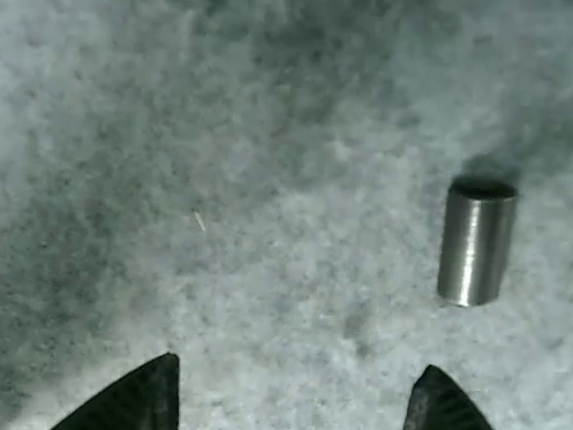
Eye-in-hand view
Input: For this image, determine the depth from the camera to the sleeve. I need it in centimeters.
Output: approximately 15.1 cm
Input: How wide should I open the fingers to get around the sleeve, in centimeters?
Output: approximately 1.9 cm
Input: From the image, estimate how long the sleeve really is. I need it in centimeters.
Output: approximately 3.9 cm
